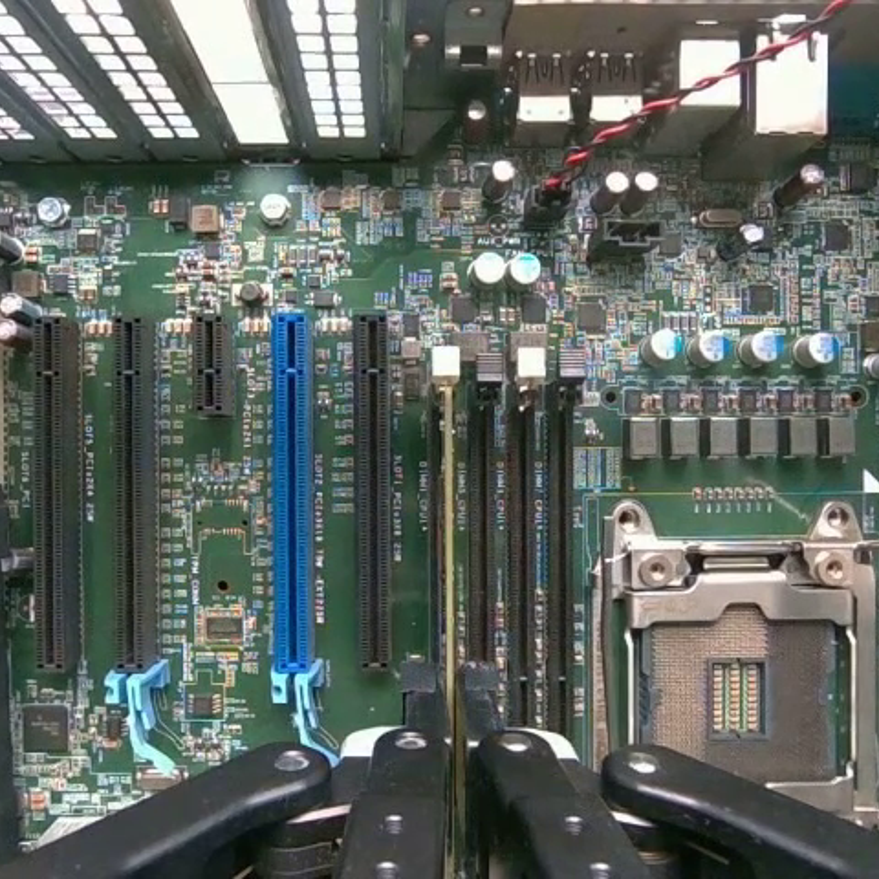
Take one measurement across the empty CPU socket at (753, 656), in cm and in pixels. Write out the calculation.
Real size ≈ 7.0 cm
Opposite edges: (618, 656), (878, 656)
Size in pixels = 878 - 618 = 260 px
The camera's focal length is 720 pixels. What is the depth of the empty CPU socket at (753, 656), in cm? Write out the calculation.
Distance = focal length * real size / size in pixels = 720 * 7.0 / 260 = 19.4 cm
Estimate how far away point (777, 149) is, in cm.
17.1
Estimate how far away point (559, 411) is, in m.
0.187
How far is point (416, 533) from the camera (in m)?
0.190
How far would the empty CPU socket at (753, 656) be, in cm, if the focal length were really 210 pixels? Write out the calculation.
Distance = focal length * real size / size in pixels = 210 * 7.0 / 260 = 5.7 cm
